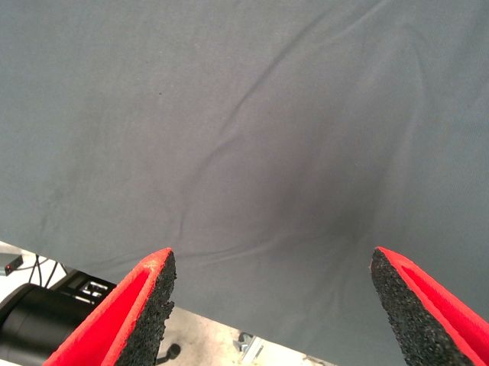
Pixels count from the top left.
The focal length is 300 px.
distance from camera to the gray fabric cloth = 24 centimeters
